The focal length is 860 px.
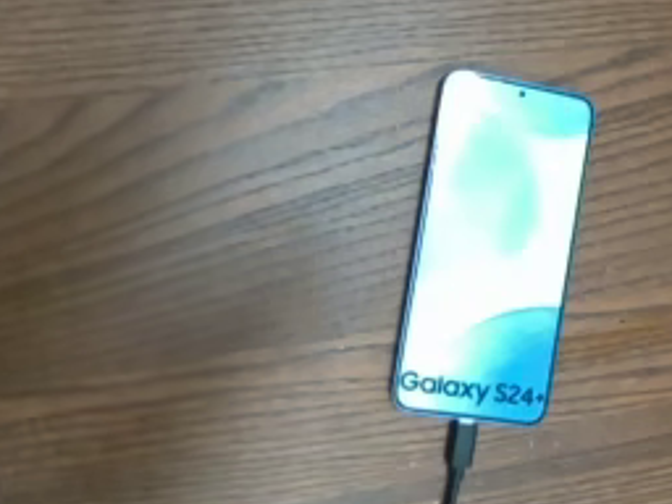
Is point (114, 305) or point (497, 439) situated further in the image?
point (497, 439)

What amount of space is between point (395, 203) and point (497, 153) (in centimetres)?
5.3

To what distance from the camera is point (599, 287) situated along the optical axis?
0.41 meters

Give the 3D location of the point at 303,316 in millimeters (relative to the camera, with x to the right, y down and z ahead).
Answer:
(-14, 29, 390)

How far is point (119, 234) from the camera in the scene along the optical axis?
14.84 inches

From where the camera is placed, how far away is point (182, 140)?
37.9 centimetres

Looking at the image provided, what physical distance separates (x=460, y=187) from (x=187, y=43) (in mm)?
138

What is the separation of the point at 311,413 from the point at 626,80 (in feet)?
0.72

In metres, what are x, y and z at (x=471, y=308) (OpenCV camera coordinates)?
(0.063, 0.026, 0.393)

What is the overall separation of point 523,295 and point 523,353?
2.7 centimetres

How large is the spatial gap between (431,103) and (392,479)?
17.6 cm

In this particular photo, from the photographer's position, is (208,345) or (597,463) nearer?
(208,345)

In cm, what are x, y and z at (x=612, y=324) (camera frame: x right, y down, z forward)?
(13.7, 3.5, 41.2)

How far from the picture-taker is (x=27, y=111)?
1.212 ft

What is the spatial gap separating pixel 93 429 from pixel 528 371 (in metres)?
0.20

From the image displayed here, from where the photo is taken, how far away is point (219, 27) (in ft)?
1.24

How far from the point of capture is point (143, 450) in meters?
0.38

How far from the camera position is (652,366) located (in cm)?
41.6

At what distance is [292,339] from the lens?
39.0 centimetres

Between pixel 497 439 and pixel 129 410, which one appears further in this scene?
pixel 497 439

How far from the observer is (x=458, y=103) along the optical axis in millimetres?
387
